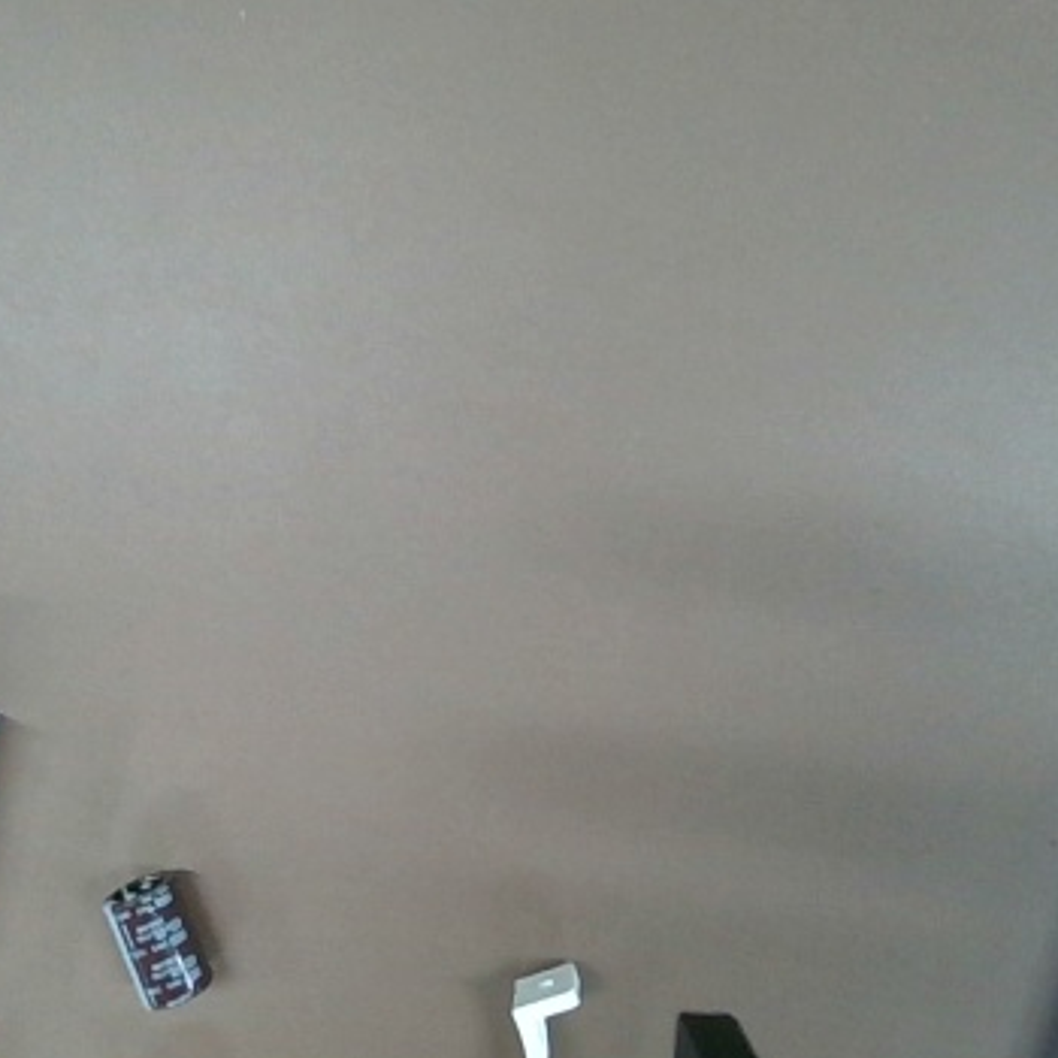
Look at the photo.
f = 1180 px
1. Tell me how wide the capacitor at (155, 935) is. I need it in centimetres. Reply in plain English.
2.9cm
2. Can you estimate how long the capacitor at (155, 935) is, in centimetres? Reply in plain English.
around 4.9cm
